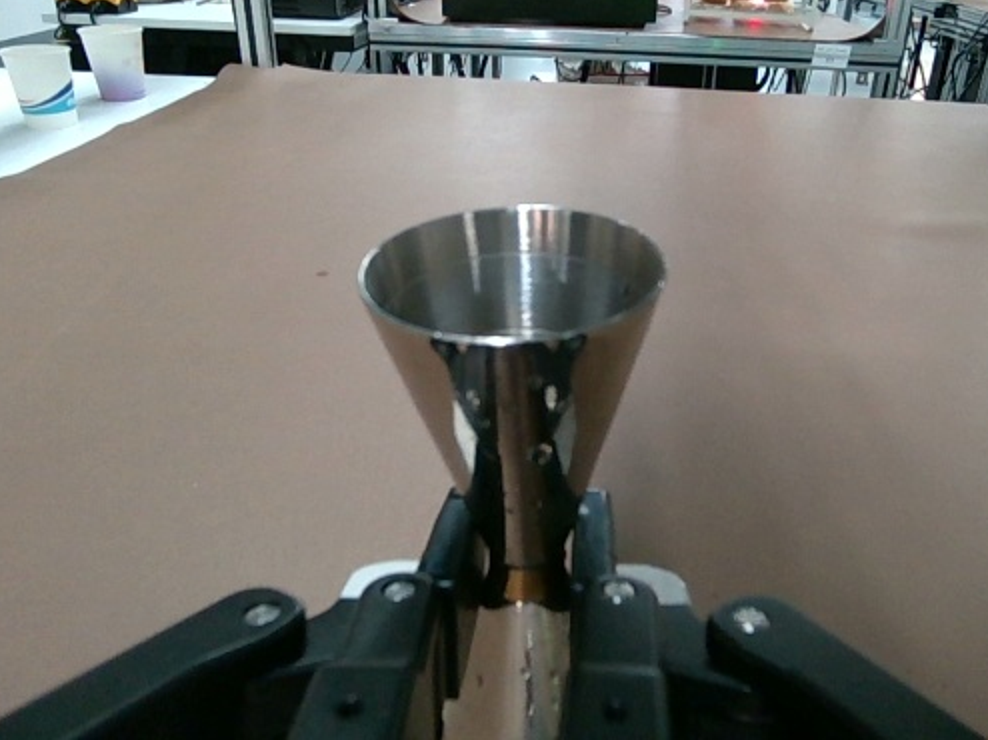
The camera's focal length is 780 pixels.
[request] Let me know the depth of the cup @ (39, 69). Answer in cm. Roughly is fine. Answer in JSON.
[reply] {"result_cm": 85}
[request] Measure longest side of the cup @ (39, 69). Answer in cm. Roughly is fine. Answer in JSON.
[reply] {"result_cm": 9}
[request] Camera distance of the silver jigger @ (515, 311), in cm? Roughly is fine. Answer in JSON.
[reply] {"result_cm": 14}
